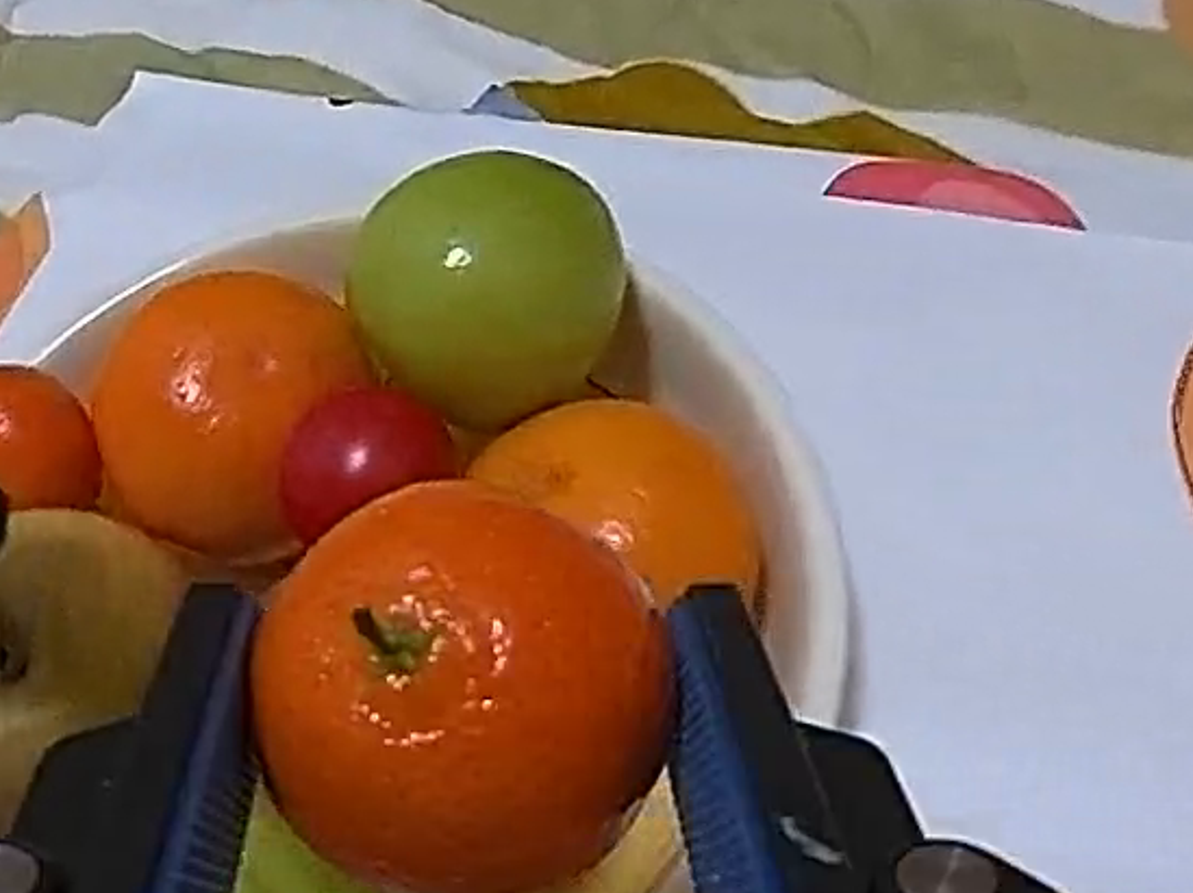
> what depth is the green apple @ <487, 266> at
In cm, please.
24.2
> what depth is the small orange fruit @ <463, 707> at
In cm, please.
10.6
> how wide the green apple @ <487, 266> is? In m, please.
0.051
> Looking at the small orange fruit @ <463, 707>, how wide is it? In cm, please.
3.7
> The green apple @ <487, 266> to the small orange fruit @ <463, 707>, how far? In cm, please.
14.1
